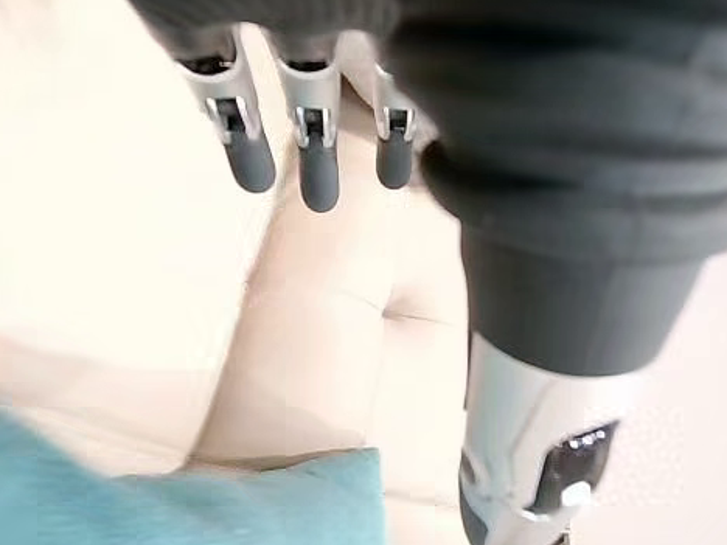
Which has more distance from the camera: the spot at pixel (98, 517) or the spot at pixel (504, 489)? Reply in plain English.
Given the spot at pixel (504, 489) and the spot at pixel (98, 517), the farther one from the lens is the spot at pixel (98, 517).
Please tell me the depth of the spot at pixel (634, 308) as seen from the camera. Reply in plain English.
The spot at pixel (634, 308) lies at roughly 6.0 cm from the camera.
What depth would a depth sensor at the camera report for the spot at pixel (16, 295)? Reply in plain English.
The spot at pixel (16, 295) is at a depth of 24.3 cm.
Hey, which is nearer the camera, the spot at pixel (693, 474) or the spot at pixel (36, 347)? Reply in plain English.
In the comparison between the spot at pixel (693, 474) and the spot at pixel (36, 347), the closer to the camera is the spot at pixel (36, 347).
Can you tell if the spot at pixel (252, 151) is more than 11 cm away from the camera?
yes
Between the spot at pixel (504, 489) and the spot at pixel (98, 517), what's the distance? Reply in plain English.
The Euclidean distance from the spot at pixel (504, 489) to the spot at pixel (98, 517) measures 13.1 cm.
